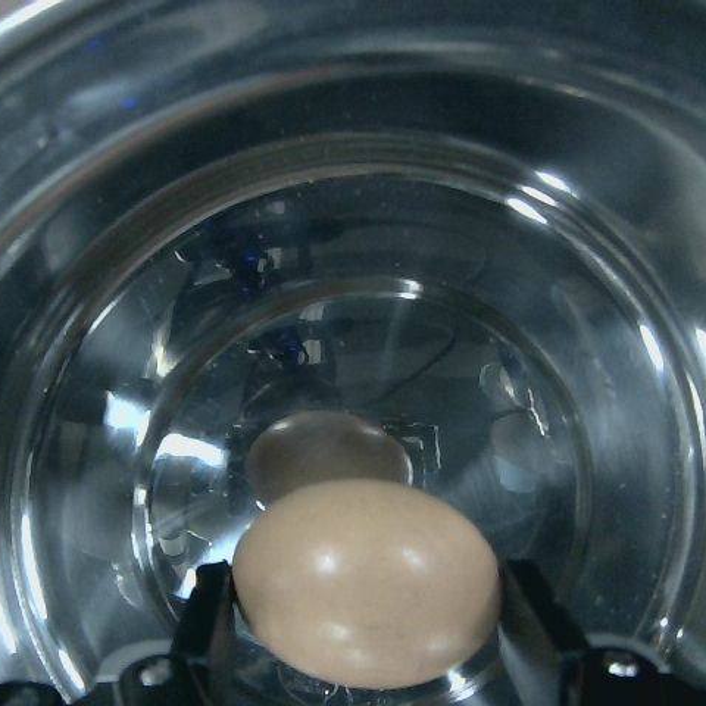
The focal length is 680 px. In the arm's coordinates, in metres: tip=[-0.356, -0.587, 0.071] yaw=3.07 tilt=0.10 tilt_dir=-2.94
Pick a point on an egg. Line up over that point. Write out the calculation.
Egg: pixel (368, 581)
Going straight down, the gripper lands at: (364, 600)
Offset right in the picture ≈ -0.002 m
Offset up in the picture ≈ 0.013 m
Picture right, in the arm's axes = (cos(yaw), sin(yaw)) = (cos(3.07), sin(3.07)) = (-0.997, 0.072)
Picture up, in the arm's axes = (-sin(yaw), cos(yaw)) = (-0.072, -0.997)
Move = offset right × picture right + offset up × picture up = -0.002 × (-0.997, 0.072) + 0.013 × (-0.072, -0.997) = (0.001, -0.013) m
New position = tip + move = (-0.356, -0.587) + (0.001, -0.013) = (-0.355, -0.600) m
Length of the move = √(0.001² + (-0.013)²) = 0.013 m
Lined up already (within 0.02 m)? 0.013 < 0.02, so yes
